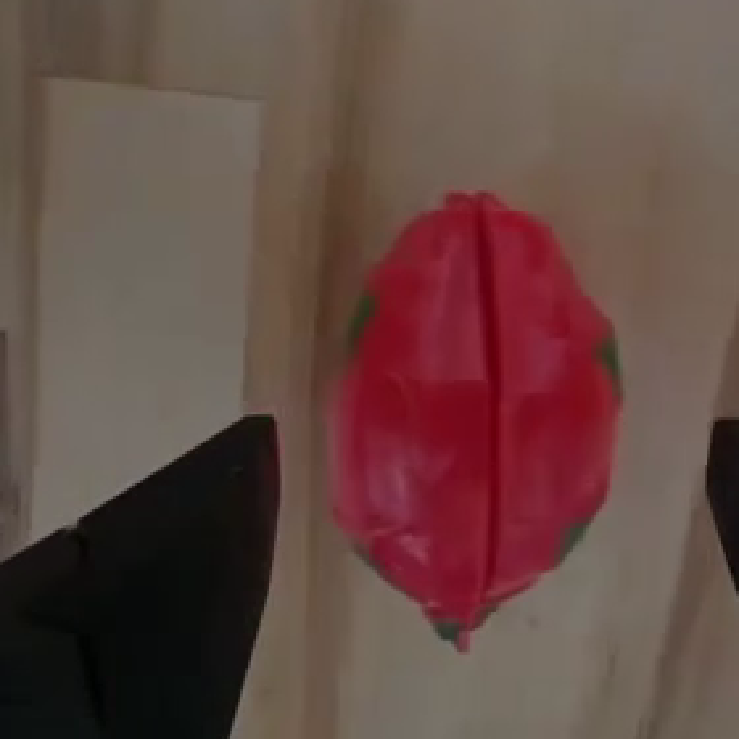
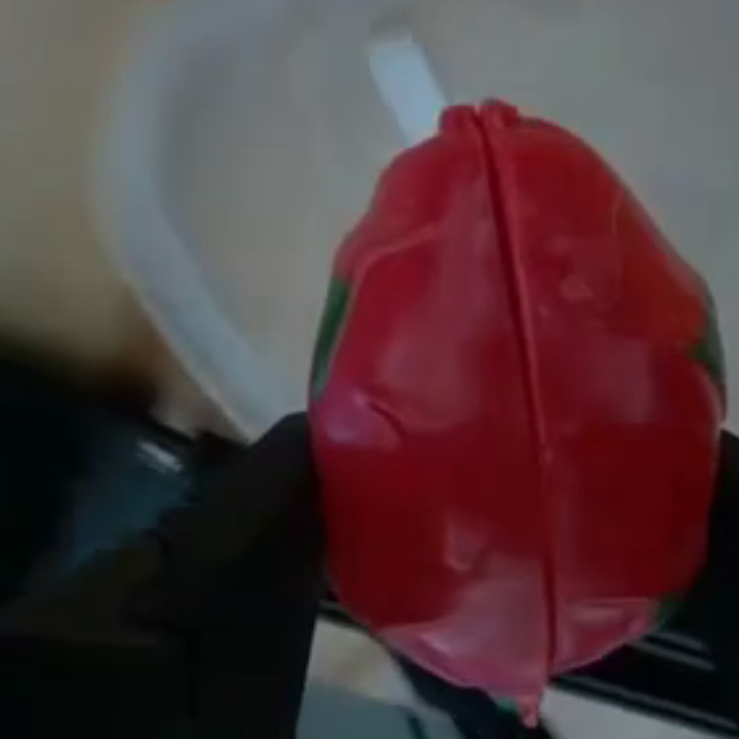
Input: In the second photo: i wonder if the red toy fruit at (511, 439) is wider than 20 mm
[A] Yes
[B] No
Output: [A]
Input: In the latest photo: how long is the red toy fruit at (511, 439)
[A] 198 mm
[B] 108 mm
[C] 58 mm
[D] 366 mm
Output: [C]
